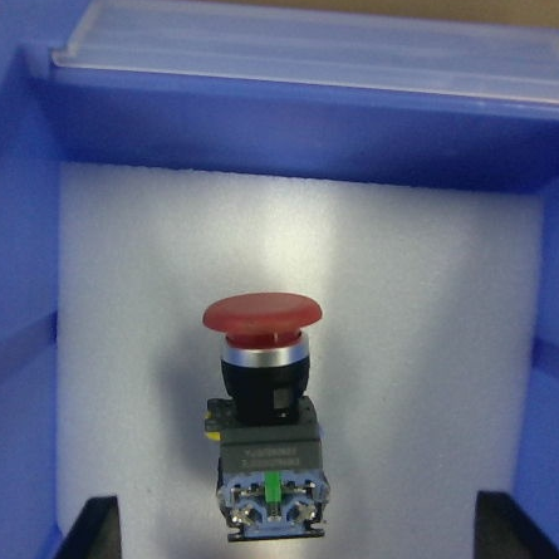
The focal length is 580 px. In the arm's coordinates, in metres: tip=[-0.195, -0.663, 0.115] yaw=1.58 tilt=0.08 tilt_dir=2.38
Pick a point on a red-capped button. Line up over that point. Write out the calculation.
Red-capped button: pixel (269, 319)
Going straight down, the gripper lands at: (286, 481)
Error right in the image ~ -0.004 m
Error up in the image ~ 0.050 m
Image right, in the arm's axes = (cos(yaw), sin(yaw)) = (cos(1.58), sin(1.58)) = (-0.009, 1.000)
Image up, in the arm's axes = (-sin(yaw), cos(yaw)) = (-1.000, -0.009)
Move = error right * image right + error up * image up = -0.004 * (-0.009, 1.000) + 0.050 * (-1.000, -0.009) = (-0.050, -0.004) m
New position = tip + move = (-0.195, -0.663) + (-0.050, -0.004) = (-0.245, -0.667) m
Distance to move = sqrt((-0.050)**2 + (-0.004)**2) = 0.050 m
Lined up already (within 0.02 m)? 0.050 >= 0.02, so no
